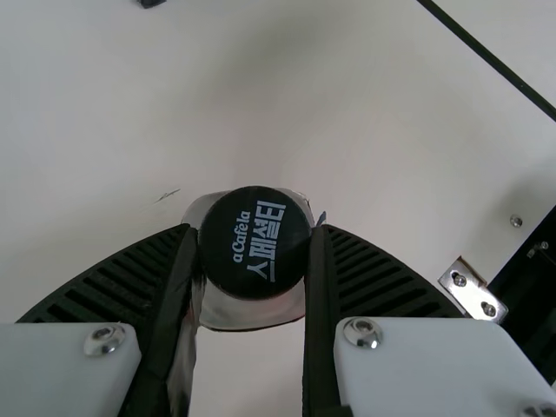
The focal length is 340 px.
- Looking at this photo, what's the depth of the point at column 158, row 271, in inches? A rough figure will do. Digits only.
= 4
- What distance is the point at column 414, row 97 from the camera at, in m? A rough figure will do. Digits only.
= 0.39
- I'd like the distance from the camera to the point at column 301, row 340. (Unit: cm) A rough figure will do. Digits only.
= 30
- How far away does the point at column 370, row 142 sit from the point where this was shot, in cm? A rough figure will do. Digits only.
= 37
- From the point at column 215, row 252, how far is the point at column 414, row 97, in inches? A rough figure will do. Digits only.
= 14
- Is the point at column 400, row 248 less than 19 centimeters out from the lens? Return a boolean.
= false
